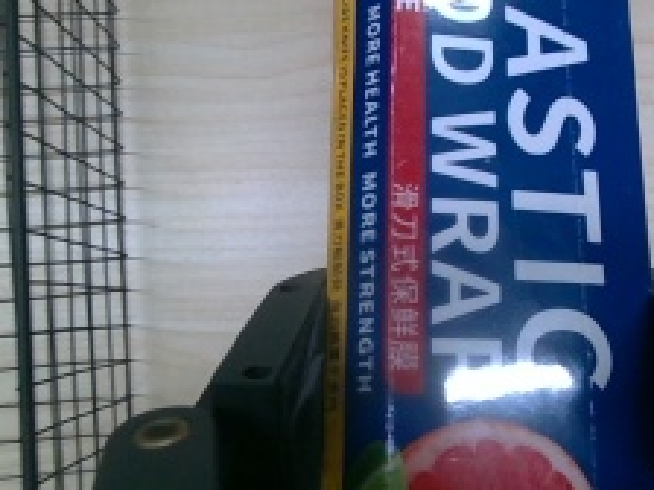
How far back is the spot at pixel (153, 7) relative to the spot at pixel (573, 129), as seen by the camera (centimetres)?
16.7
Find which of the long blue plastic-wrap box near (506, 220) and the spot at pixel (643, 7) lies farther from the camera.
spot at pixel (643, 7)
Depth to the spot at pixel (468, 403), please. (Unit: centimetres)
7.7
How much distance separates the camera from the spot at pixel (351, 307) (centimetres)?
8.5
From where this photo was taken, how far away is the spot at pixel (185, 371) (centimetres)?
24.7
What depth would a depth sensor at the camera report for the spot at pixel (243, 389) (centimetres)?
7.2
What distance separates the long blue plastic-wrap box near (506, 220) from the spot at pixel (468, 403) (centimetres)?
2.6
